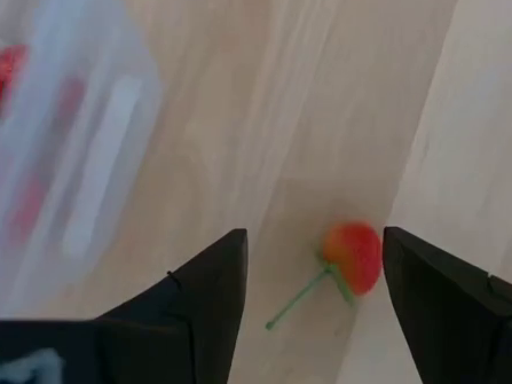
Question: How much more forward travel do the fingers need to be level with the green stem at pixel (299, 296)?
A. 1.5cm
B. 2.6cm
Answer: B

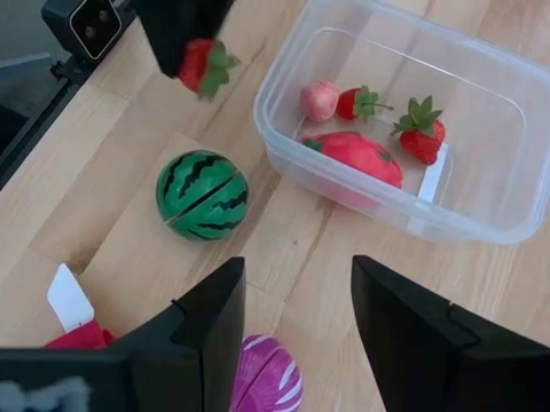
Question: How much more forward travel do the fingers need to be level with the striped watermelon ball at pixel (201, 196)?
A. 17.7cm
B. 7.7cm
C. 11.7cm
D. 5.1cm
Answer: C

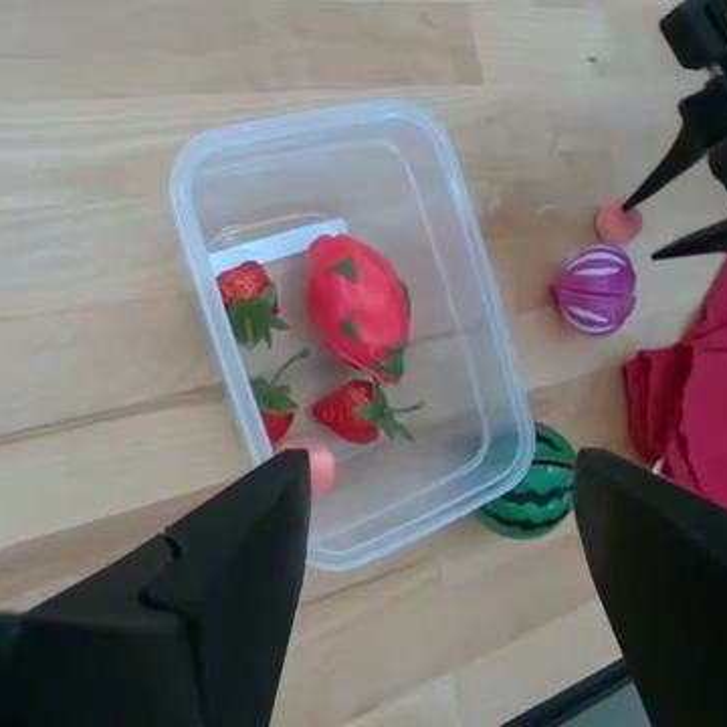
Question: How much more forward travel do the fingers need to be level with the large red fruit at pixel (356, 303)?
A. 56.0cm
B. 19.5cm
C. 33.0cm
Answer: B

